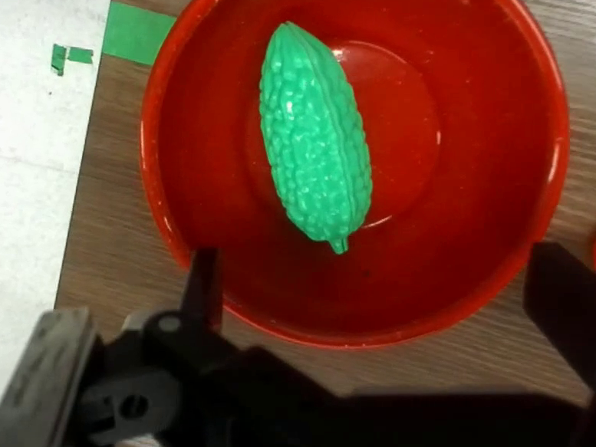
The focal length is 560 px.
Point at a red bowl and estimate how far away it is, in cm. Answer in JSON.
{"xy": [423, 23], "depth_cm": 22.9}
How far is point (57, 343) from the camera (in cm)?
10.6
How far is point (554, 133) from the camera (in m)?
0.202
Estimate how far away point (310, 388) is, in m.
0.089
